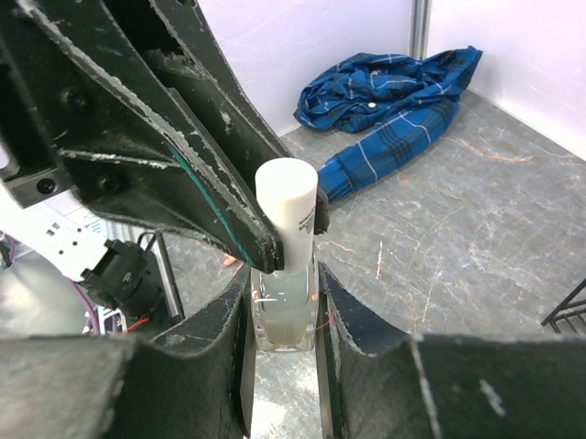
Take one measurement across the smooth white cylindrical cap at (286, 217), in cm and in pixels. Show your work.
True size ≈ 3.2 cm
Opposite edges: (286, 158), (286, 273)
Size in the image = 273 - 158 = 115 px
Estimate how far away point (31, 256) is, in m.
0.711
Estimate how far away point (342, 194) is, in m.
0.628
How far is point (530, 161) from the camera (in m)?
0.614
